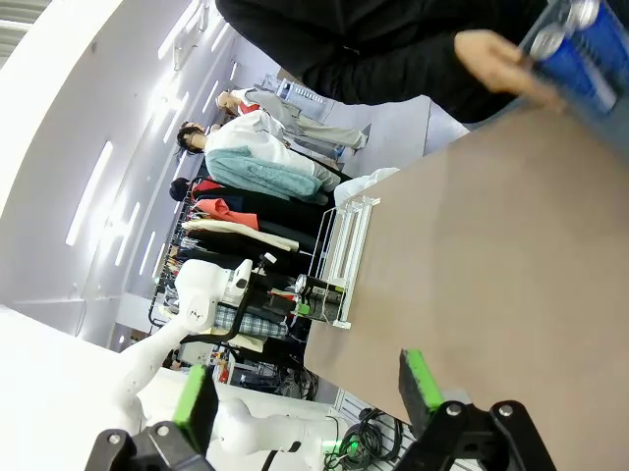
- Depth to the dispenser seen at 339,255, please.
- I'd say 1.11 m.
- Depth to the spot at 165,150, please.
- I'd say 4.66 m.
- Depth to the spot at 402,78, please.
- I'd say 0.58 m.
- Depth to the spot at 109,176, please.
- I'd say 3.41 m.
